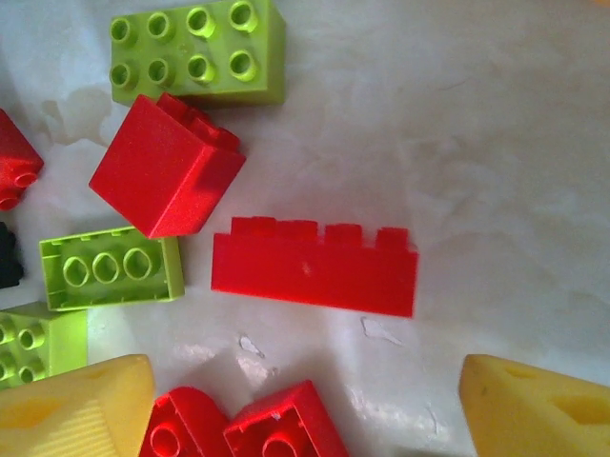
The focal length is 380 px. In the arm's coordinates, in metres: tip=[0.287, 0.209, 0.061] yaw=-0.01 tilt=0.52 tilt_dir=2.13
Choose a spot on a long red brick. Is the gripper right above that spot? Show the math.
Long red brick: at (315, 269)
Where the gripper would land: (346, 322)
Offset right in the picture: about -0.003 m
Offset up in the picture: about 0.024 m
Picture right, in the arm's axes = (cos(yaw), sin(yaw)) = (cos(-0.01), sin(-0.01)) = (1.000, -0.010)
Picture up, in the arm's axes = (-sin(yaw), cos(yaw)) = (0.010, 1.000)
Move = offset right * picture right + offset up * picture up = -0.003 * (1.000, -0.010) + 0.024 * (0.010, 1.000) = (-0.003, 0.024) m
Target = tip + move = (0.287, 0.209) + (-0.003, 0.024) = (0.284, 0.233) m
Distance to move = sqrt((-0.003)^2 + 0.024^2) = 0.024 m
Lined up (within 0.02 m)? 0.024 >= 0.02, so no
